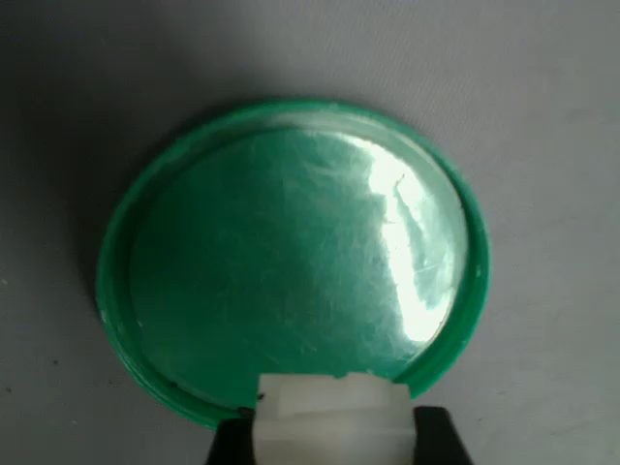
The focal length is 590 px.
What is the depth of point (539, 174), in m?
0.137
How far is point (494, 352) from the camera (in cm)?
15.7
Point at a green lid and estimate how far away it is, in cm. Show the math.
Position in the image: (300, 236)
Endpoints: (97, 287), (482, 226)
Apparent size = √((482 - 97)² + (287 - 226)²) = 390 px
Physical size ≈ 8.8 cm
Distance from the camera = focal length · physical size / apparent size = 590 · 8.8 / 390 = 13.3 cm
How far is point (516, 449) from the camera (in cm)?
17.3
